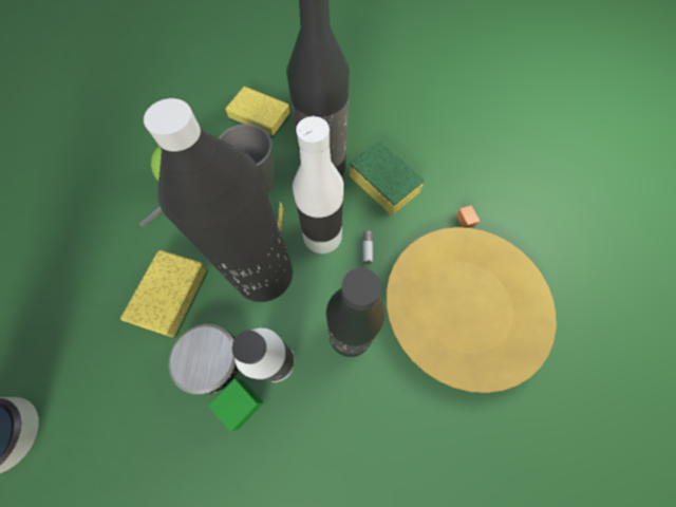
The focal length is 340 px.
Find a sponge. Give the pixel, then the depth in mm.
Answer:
(386, 177), 532 mm

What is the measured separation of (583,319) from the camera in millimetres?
483

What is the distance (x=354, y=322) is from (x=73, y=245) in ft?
1.576

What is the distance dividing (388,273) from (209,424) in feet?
1.022

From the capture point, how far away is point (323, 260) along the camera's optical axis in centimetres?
51.7

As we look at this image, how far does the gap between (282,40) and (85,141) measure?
0.421 m

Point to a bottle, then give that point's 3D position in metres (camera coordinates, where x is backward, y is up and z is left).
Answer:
[318, 188], at (-0.374, 0.071, 0.021)

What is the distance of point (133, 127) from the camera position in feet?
2.015

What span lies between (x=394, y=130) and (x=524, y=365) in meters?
0.428

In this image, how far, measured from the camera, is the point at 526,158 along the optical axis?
0.589 metres

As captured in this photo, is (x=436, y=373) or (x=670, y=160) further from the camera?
(x=670, y=160)

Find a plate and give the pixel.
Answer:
(471,310)

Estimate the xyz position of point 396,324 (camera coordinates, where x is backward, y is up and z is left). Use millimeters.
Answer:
(-461, -96, -79)

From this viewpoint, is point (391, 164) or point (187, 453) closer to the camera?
point (187, 453)

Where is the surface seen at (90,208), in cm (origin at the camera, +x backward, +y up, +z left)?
(-55.0, 7.2, 39.9)

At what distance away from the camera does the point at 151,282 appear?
470 mm

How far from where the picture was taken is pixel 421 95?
0.645m

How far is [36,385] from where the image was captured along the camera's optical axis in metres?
0.449

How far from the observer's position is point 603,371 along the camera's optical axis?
0.457 meters

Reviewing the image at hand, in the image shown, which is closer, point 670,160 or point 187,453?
point 187,453
